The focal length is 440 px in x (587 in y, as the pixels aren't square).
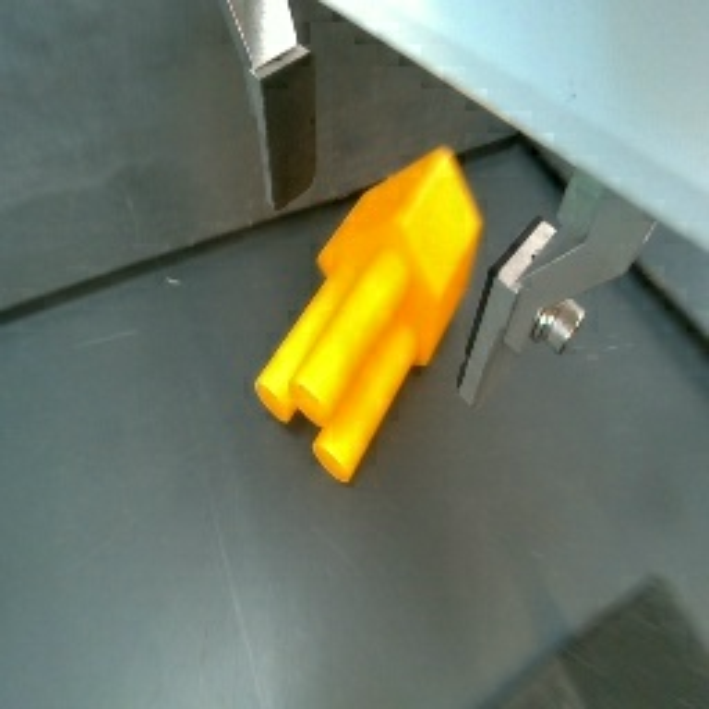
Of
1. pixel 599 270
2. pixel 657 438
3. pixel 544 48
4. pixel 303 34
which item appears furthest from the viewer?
pixel 303 34

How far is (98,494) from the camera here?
18.1cm

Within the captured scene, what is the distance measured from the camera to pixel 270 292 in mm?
236

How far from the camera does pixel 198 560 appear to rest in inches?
6.72

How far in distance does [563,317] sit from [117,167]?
217 millimetres

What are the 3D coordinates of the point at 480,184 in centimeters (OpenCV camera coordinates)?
(8.9, -8.6, 28.6)

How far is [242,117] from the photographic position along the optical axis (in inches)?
9.35

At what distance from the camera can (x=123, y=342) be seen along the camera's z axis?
21.7 cm

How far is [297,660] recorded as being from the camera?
15.6 centimetres

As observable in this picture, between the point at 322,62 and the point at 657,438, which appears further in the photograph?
the point at 322,62

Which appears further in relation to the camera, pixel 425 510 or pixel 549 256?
pixel 425 510

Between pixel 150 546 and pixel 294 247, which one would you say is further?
pixel 294 247

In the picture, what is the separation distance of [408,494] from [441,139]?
18.0cm

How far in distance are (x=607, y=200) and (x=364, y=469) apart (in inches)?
5.13

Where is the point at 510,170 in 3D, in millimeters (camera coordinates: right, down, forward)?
(113, -96, 295)

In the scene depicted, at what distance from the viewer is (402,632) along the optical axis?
162mm

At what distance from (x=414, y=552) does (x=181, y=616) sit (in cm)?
9.1

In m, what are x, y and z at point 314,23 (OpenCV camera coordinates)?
(-0.018, -0.141, 0.243)

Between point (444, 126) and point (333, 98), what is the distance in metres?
0.08

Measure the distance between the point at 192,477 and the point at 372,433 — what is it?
0.258 feet

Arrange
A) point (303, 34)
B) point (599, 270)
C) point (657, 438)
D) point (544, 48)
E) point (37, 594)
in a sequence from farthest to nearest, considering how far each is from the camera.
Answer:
point (303, 34)
point (657, 438)
point (37, 594)
point (599, 270)
point (544, 48)

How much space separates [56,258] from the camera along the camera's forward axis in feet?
0.72

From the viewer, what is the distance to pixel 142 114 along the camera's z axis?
0.727 feet
